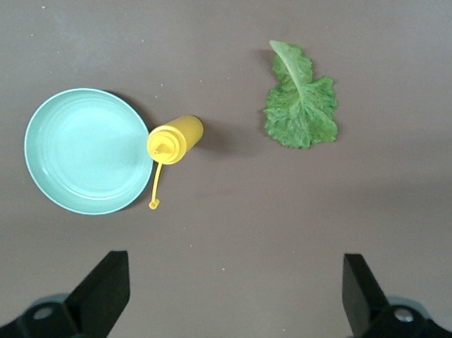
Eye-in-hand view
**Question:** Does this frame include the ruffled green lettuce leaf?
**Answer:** yes

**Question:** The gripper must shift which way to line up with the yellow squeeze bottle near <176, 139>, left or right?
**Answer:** left

